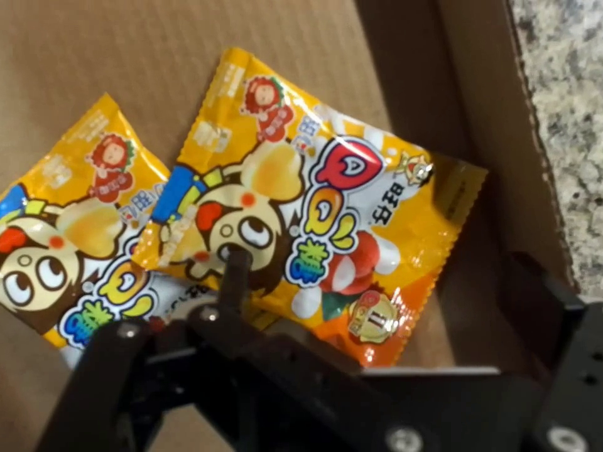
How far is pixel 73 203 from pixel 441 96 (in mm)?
156

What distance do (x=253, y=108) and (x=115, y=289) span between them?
0.303 ft

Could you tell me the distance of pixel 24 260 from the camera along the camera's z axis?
182 mm

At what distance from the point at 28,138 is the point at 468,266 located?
0.19m

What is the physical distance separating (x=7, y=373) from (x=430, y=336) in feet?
0.61

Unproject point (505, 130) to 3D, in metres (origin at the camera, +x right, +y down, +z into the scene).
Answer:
(0.075, -0.035, 0.170)

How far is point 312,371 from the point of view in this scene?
0.288 ft

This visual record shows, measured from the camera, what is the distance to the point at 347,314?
19.2 cm

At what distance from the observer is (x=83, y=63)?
0.603ft

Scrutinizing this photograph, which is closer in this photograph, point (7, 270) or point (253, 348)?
point (253, 348)

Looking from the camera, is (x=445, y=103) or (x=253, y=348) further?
(x=445, y=103)

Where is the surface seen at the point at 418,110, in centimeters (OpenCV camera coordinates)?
(4.8, -4.7, 19.0)

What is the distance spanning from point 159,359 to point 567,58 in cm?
18.9

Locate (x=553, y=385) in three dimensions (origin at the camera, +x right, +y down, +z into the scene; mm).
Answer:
(45, 29, 83)

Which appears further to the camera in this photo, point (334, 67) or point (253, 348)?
point (334, 67)

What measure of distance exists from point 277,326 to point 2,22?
16.6 centimetres

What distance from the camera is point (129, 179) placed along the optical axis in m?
0.19

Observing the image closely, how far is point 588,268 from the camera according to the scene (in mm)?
200

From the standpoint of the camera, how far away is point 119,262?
0.19 meters

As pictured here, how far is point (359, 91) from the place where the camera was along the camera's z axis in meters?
0.19

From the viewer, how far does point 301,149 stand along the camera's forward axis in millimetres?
181
